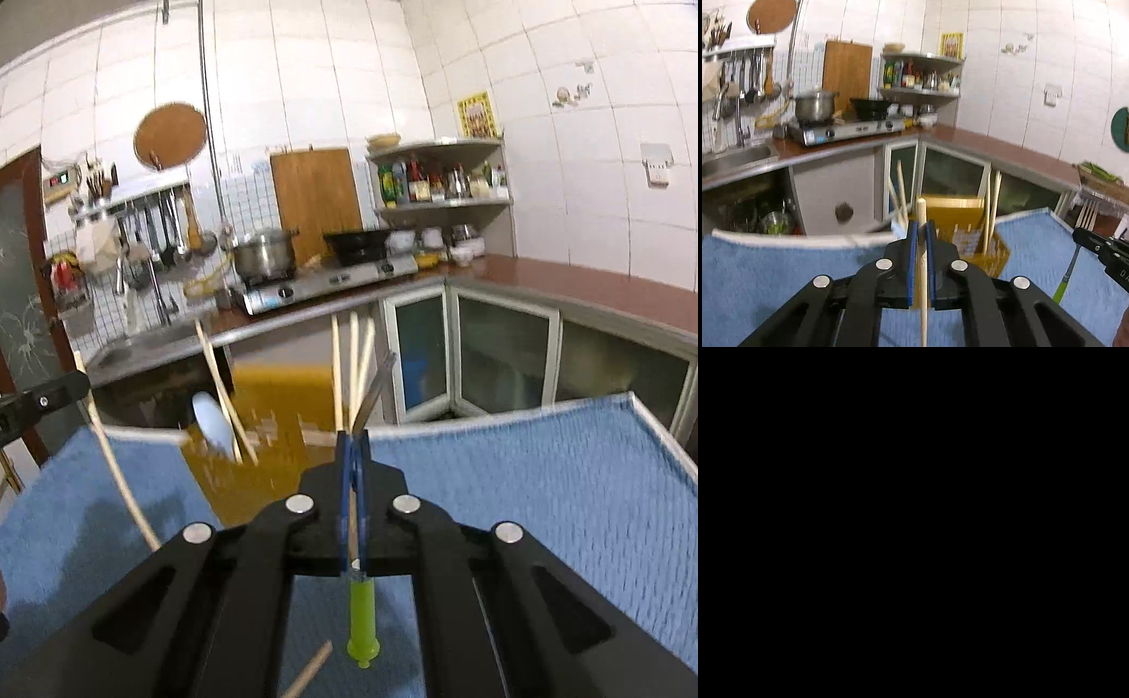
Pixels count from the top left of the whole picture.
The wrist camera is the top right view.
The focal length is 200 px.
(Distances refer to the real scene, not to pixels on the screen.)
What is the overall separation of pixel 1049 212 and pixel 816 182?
1.066 meters

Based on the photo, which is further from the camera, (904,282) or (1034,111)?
(1034,111)

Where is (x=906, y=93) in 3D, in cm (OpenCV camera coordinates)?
(-8.9, -77.3, 183.3)

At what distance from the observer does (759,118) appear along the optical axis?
3.149ft

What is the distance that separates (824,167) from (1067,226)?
1108mm

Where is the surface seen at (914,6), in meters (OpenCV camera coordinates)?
(-0.019, -1.749, 1.553)

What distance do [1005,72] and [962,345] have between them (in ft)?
5.748

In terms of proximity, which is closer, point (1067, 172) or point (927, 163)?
point (1067, 172)

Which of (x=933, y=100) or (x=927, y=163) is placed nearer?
(x=927, y=163)

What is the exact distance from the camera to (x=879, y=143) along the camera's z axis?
45.34 inches

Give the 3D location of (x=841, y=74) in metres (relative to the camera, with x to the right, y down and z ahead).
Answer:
(-0.573, -0.759, 1.335)

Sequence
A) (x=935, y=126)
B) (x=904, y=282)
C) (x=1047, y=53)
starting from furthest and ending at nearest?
(x=935, y=126), (x=1047, y=53), (x=904, y=282)

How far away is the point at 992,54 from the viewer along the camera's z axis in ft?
4.648

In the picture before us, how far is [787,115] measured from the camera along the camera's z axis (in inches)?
45.20

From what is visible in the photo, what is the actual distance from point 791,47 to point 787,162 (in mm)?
866

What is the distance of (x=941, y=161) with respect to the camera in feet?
4.490

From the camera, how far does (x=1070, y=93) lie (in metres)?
1.086

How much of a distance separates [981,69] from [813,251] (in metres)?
1.770

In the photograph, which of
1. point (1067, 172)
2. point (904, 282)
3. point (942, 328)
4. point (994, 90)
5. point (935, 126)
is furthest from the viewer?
point (935, 126)

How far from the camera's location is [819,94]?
0.942m

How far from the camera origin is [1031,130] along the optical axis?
1392 millimetres

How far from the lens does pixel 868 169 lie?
1250mm

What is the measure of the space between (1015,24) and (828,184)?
1.870 m
